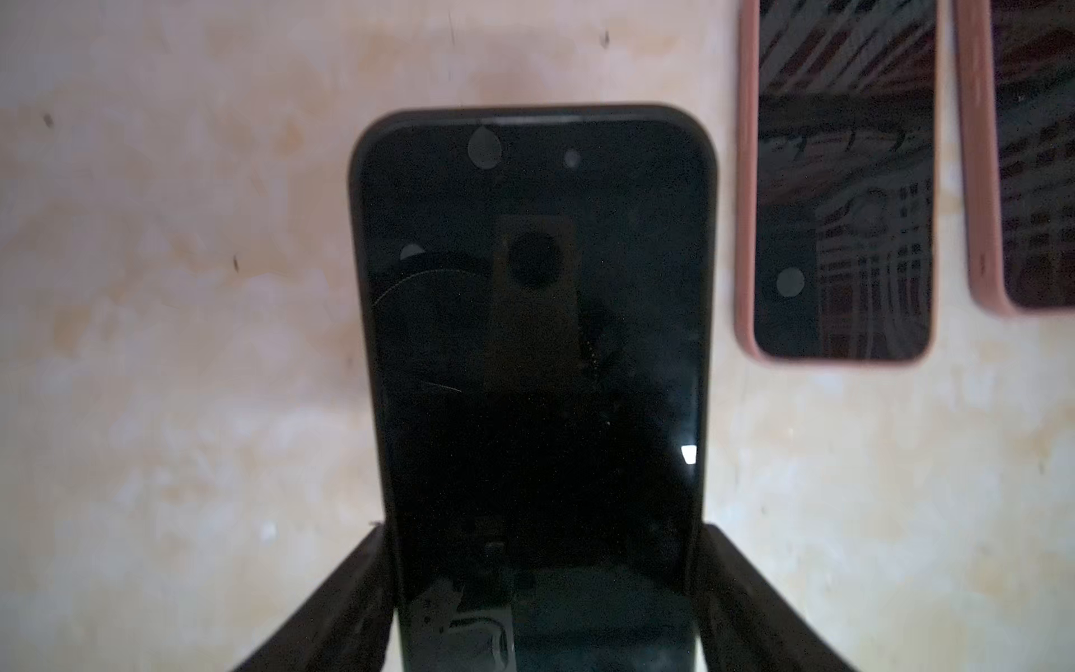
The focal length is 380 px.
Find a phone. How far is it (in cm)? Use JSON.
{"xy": [837, 64], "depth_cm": 15.0}
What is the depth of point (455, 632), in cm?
9.0
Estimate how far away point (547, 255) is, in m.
0.079
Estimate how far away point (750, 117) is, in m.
0.151
